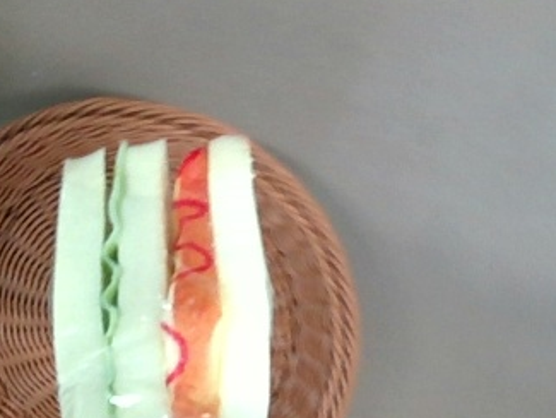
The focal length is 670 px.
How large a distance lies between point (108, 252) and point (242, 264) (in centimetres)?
3.0

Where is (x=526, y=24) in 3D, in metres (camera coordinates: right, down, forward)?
(0.157, -0.116, 0.430)

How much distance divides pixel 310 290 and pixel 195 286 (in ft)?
0.952

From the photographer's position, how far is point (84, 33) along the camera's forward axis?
1.398 feet

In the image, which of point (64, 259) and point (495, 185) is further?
point (495, 185)

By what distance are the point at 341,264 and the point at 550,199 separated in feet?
0.517

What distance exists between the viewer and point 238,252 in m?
0.143

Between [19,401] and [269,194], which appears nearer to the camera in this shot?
[269,194]

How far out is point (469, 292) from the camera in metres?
0.459

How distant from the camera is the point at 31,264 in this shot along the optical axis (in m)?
0.436

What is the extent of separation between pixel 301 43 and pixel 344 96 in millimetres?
44

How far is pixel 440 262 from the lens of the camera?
0.455m

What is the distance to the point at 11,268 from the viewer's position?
0.438 metres

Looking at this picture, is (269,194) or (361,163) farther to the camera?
(361,163)

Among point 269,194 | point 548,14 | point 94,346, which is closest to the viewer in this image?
point 94,346

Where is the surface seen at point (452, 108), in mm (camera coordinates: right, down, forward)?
(113, -65, 438)

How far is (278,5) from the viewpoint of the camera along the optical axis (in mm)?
425

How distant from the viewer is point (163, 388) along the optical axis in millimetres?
129

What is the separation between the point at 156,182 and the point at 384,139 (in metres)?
0.304

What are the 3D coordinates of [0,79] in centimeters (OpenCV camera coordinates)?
(-18.2, -8.4, 43.0)

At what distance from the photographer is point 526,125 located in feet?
1.444

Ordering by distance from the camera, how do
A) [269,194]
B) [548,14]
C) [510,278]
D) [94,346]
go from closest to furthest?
1. [94,346]
2. [269,194]
3. [548,14]
4. [510,278]

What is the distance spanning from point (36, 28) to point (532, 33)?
31.8cm
